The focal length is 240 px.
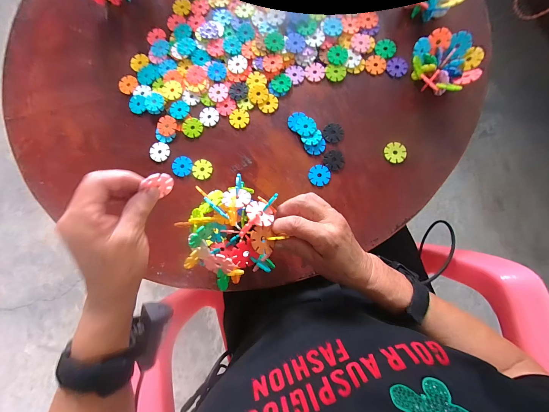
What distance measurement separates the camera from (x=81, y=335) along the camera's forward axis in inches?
8.29

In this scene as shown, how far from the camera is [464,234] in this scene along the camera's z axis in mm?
821

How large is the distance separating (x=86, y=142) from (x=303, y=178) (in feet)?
1.19

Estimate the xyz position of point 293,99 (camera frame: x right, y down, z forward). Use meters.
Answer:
(0.029, -0.170, 0.386)

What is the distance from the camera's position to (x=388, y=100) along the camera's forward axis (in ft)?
1.23

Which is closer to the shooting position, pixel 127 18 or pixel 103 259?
pixel 103 259

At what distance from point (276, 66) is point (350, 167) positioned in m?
0.20

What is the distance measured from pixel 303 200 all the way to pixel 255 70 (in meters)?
0.26

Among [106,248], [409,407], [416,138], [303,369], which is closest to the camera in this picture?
[409,407]

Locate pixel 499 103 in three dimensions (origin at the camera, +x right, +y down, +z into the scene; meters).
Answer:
(0.742, -0.339, 0.802)

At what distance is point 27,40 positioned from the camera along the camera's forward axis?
1.419 ft

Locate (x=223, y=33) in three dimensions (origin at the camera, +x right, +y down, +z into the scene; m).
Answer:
(-0.083, -0.284, 0.399)

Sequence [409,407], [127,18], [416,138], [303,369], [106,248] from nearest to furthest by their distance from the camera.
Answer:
[409,407] → [106,248] → [303,369] → [416,138] → [127,18]

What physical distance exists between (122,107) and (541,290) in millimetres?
643

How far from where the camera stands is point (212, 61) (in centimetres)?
39.8

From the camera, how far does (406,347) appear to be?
8.30 inches

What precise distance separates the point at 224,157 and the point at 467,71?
1.204 feet

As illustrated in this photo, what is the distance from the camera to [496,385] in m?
0.19

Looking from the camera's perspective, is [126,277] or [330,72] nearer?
[126,277]

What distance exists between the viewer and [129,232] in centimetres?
21.0

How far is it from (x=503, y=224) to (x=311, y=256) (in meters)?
0.90

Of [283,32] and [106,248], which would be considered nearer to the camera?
[106,248]

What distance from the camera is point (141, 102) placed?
15.58 inches
